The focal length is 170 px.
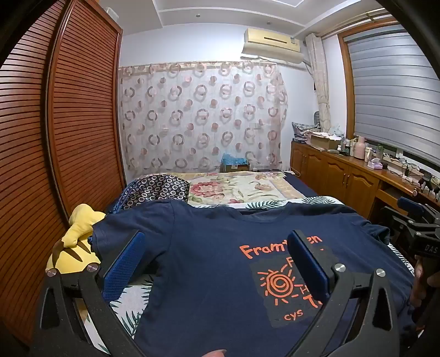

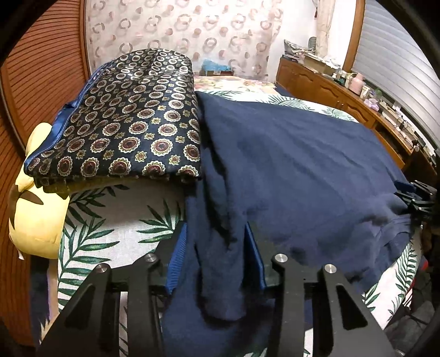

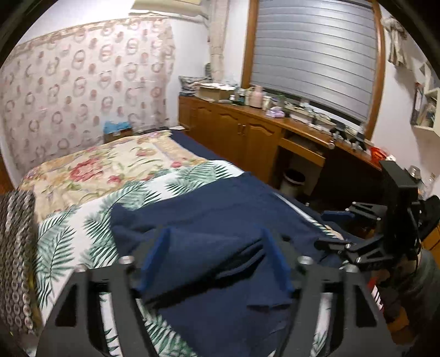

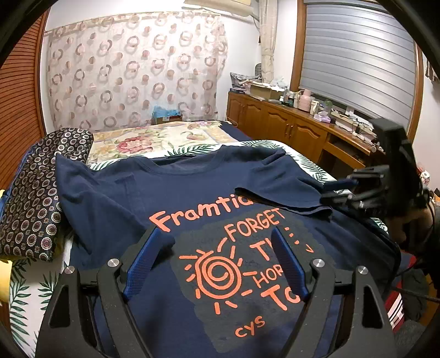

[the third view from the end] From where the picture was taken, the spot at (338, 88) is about forty-two inches away.
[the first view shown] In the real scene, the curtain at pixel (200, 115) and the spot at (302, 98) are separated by fifty-nine inches, point to point.
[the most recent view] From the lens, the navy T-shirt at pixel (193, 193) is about ten inches away.
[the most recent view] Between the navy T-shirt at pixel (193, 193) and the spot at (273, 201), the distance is five inches.
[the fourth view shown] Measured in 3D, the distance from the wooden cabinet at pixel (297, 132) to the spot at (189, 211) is fifty-six inches.
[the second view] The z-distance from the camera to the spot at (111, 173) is four inches.
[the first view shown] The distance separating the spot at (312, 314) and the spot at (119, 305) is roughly twelve inches.
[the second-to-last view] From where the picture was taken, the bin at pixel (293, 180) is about fifty-eight inches away.
